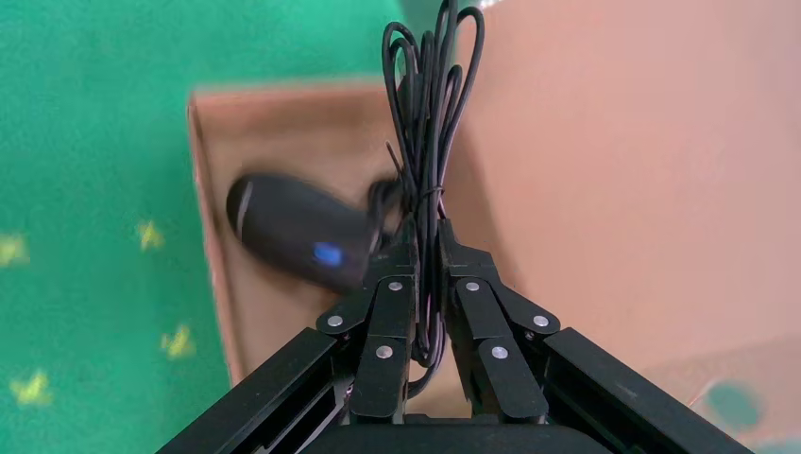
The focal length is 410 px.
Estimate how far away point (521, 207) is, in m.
0.262
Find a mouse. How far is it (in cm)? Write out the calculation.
Pixel: (298, 229)
Endpoints: (282, 268), (315, 186)
Size in pixels = √((315 − 282)² + (268 − 186)²) = 88 px
Actual size ≈ 5.8 cm
Depth = focal length × actual size ÷ size in pixels = 410 × 5.8 ÷ 88 = 27.0 cm
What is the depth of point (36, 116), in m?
0.253
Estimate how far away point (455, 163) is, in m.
0.288
